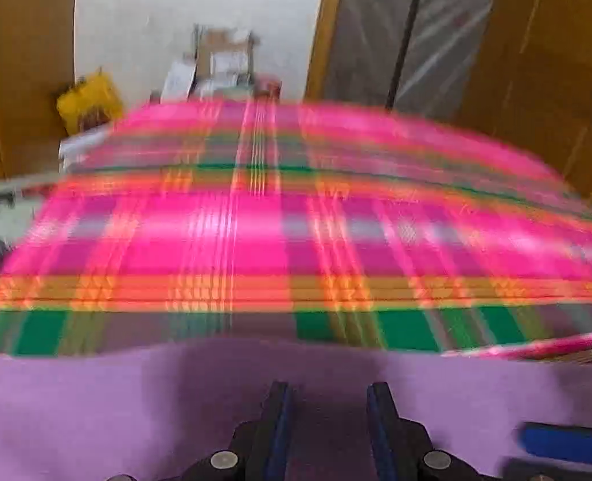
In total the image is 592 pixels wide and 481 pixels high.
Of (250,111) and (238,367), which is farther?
(250,111)

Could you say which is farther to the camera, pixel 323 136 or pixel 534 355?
pixel 323 136

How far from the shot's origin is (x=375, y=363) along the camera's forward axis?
136 mm

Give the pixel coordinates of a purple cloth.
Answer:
(103, 442)

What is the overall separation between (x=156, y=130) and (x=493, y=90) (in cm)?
153.4

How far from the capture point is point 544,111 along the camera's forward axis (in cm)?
95.8

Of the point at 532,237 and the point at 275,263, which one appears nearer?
the point at 275,263

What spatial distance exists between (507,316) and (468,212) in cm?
13.3

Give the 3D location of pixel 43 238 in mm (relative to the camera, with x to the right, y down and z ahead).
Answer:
(-192, -10, 216)

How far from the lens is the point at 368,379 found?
13.1 centimetres

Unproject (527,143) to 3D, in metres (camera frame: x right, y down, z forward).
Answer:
(0.831, -0.397, 1.056)

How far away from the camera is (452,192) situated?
0.334 meters

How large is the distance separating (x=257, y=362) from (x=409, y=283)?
0.405 feet

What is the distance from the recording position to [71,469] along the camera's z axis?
0.323 feet

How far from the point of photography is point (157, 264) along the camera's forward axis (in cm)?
20.6

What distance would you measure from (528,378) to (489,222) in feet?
0.627

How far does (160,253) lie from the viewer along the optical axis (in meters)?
0.213

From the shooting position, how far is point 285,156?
1.127 feet
